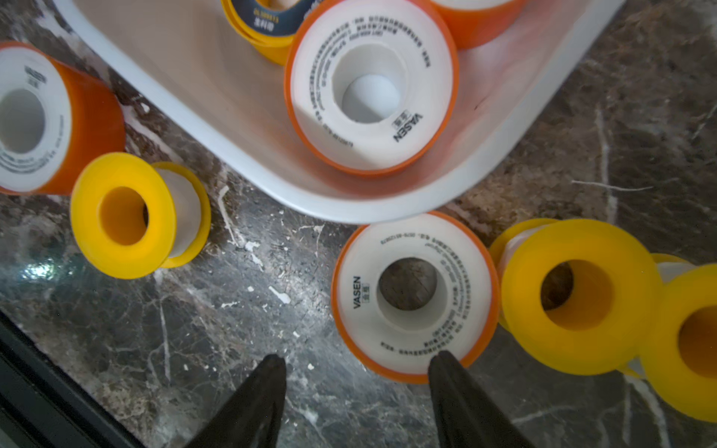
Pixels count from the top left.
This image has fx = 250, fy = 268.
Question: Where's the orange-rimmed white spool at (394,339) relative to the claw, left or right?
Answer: Right.

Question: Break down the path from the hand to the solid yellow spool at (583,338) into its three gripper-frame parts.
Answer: Right: 9.0 centimeters / up: 0.5 centimeters / forward: 0.8 centimeters.

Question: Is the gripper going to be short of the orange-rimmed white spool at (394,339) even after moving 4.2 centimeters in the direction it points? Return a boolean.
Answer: False

